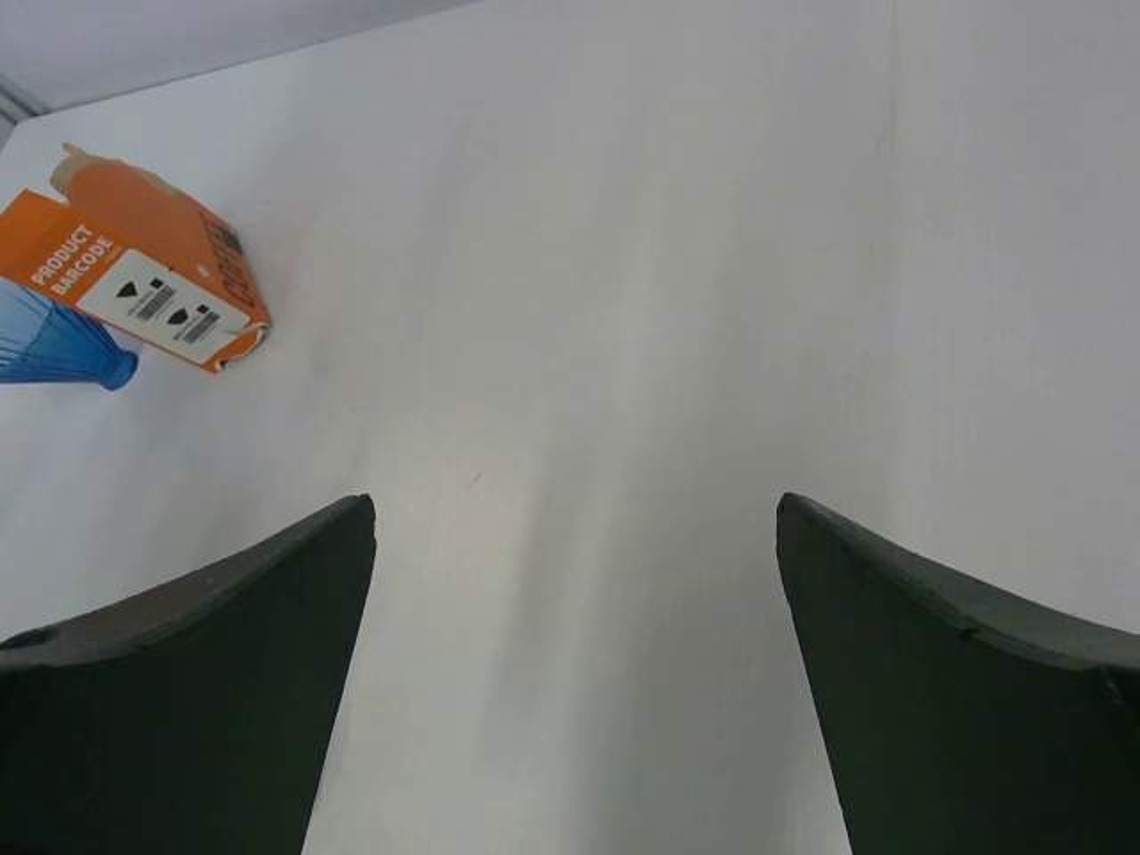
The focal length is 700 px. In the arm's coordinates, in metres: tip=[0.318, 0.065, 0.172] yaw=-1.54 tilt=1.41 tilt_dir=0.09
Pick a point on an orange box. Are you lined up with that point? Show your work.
Orange box: pixel (132, 253)
Spot straight below the gripper: (714, 652)
Gap right in the image ≈ -0.278 m
Gap up in the image ≈ 0.212 m
Image right, in the arm's axes = (cos(yaw), sin(yaw)) = (cos(-1.54), sin(-1.54)) = (0.031, -1.000)
Image up, in the arm's axes = (-sin(yaw), cos(yaw)) = (1.000, 0.031)
Move = gap right · image right + gap up · image up = -0.278 · (0.031, -1.000) + 0.212 · (1.000, 0.031) = (0.203, 0.285) m
Goal = tip + move = (0.318, 0.065) + (0.203, 0.285) = (0.521, 0.350) m
Distance to move = √(0.203² + 0.285²) = 0.350 m
Lined up (within 0.02 m)? 0.350 ≥ 0.02, so no
